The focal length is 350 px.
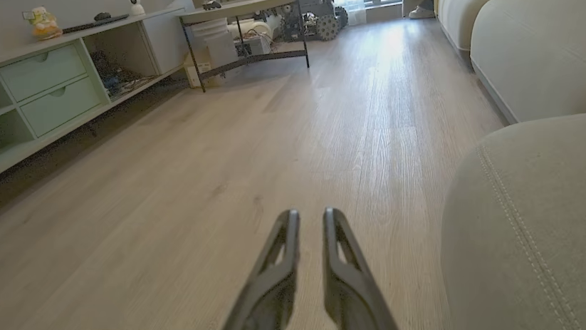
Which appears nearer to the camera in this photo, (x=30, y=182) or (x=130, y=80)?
(x=30, y=182)

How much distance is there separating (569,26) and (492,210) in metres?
0.72

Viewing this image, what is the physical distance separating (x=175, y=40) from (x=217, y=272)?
1909 mm

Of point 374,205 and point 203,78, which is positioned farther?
point 203,78

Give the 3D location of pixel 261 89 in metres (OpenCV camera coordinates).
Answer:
(-0.185, -0.451, 2.130)

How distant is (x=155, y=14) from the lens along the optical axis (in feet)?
7.04

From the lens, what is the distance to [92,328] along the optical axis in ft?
2.50

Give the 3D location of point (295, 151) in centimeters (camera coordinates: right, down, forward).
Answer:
(1.2, -4.9, 130.6)

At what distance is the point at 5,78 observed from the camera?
1.38 meters

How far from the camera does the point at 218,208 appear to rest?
1.07 meters

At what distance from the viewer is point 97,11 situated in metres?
2.20

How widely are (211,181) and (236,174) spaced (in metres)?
0.09

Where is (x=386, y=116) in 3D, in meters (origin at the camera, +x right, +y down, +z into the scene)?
(0.378, -0.195, 1.417)

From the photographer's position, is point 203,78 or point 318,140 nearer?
point 318,140

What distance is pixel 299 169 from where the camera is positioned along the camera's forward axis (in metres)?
1.17

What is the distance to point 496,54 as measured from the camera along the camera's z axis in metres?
1.13

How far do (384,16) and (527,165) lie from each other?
134.38 inches

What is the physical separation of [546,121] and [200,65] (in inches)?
86.31

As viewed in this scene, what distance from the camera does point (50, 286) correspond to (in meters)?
0.92

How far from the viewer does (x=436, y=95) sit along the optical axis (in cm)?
150.0

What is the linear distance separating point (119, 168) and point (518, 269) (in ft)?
4.96

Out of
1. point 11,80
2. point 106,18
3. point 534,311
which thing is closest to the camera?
point 534,311

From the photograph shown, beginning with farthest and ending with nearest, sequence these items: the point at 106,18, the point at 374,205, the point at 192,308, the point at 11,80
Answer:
the point at 106,18, the point at 11,80, the point at 374,205, the point at 192,308
